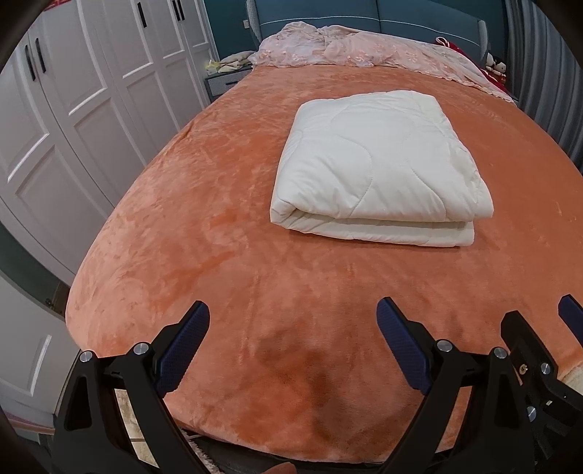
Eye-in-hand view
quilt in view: YES
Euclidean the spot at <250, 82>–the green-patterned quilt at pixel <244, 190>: not in this picture
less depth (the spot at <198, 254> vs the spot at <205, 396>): the spot at <205, 396>
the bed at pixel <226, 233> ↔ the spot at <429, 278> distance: 258 millimetres
